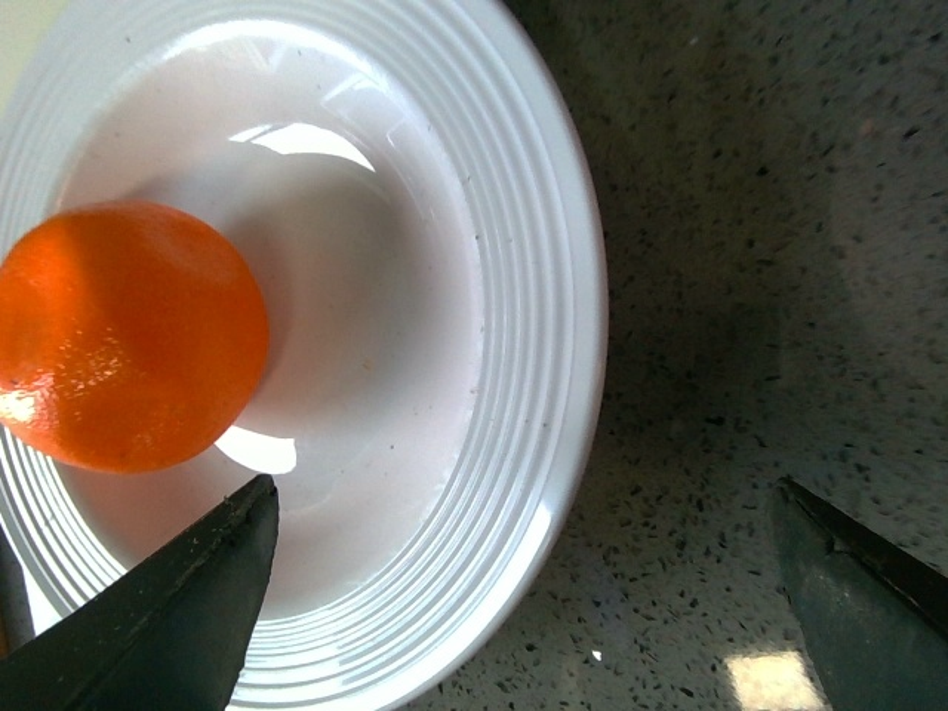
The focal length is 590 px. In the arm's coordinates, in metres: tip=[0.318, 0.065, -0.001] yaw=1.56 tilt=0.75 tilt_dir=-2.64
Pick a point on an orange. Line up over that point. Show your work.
Orange: pixel (137, 334)
Spot straight below the gripper: (555, 485)
Gap right in the picture ≈ -0.092 m
Gap up in the picture ≈ 0.031 m
Picture right, in the arm's axes = (cos(yaw), sin(yaw)) = (cos(1.56), sin(1.56)) = (0.011, 1.000)
Picture up, in the arm's axes = (-sin(yaw), cos(yaw)) = (-1.000, 0.011)
Move = gap right × picture right + gap up × picture up = -0.092 × (0.011, 1.000) + 0.031 × (-1.000, 0.011) = (-0.032, -0.092) m
Goal = tip + move = (0.318, 0.065) + (-0.032, -0.092) = (0.286, -0.027) m
Distance to move = √((-0.032)² + (-0.092)²) = 0.097 m
Already lined up (within 0.02 m)? 0.097 ≥ 0.02, so no
